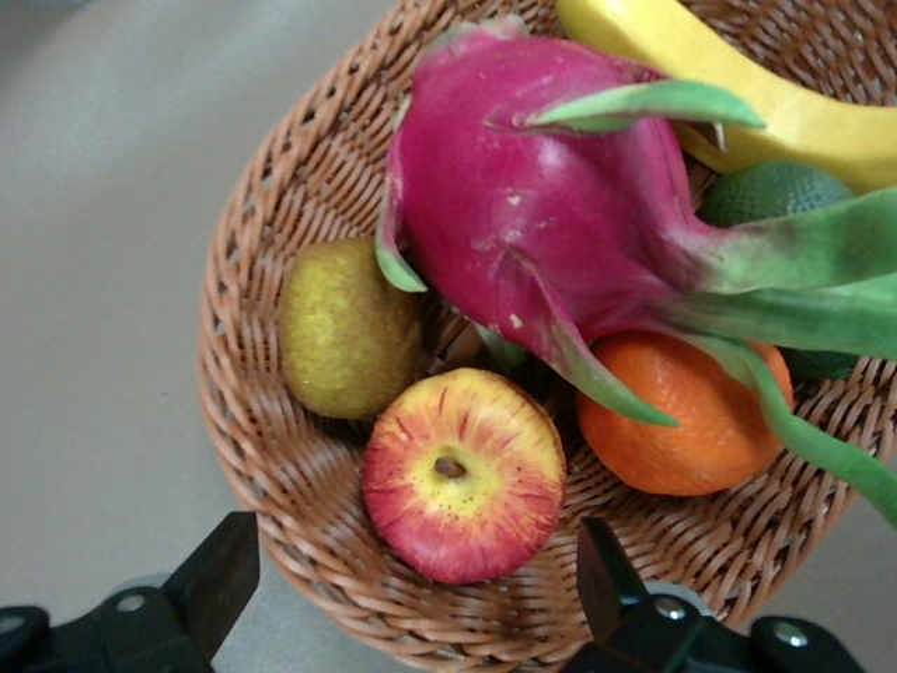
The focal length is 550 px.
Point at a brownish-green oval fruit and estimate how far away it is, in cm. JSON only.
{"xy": [351, 328], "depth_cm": 18.5}
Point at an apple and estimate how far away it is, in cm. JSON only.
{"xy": [466, 463], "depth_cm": 17.8}
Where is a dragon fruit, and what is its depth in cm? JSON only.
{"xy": [537, 202], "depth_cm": 15.4}
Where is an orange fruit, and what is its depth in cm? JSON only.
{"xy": [721, 445], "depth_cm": 17.3}
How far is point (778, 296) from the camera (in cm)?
14.6
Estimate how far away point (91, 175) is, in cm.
26.6
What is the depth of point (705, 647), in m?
0.10
